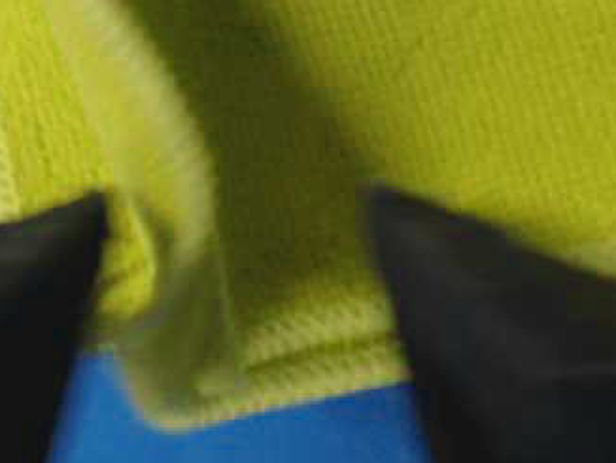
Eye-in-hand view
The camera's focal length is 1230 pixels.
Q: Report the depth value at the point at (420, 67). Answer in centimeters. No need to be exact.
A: Around 19cm.
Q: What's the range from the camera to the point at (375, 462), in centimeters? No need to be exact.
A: It's about 21cm away.
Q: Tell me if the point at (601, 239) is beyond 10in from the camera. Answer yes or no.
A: no
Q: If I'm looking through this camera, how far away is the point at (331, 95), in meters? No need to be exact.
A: Estimated at 0.19m.
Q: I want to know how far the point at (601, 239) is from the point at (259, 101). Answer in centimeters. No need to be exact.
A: Best guess: 6cm.
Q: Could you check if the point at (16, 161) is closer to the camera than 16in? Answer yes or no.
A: yes
